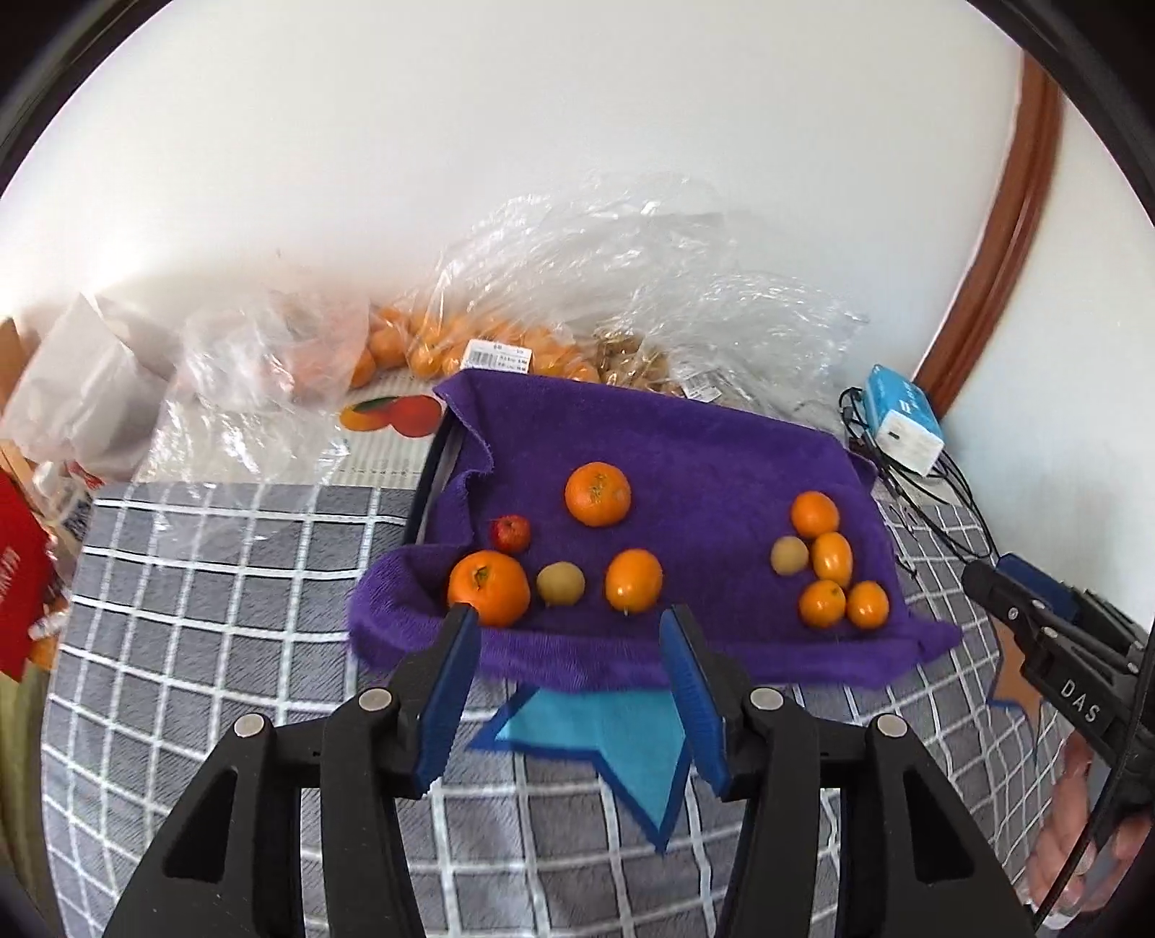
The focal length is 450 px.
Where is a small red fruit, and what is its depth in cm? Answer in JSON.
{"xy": [511, 532], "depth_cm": 24.9}
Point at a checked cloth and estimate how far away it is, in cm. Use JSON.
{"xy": [217, 614], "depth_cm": 19.5}
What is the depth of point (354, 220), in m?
0.324
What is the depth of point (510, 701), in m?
0.205
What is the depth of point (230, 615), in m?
0.197
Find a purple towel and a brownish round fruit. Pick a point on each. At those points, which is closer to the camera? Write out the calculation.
Purple towel: at (694, 462), depth ≈ 33.9 cm
Brownish round fruit: at (560, 583), depth ≈ 23.4 cm
Compare the depths: 23.4 < 33.9
Closer: brownish round fruit
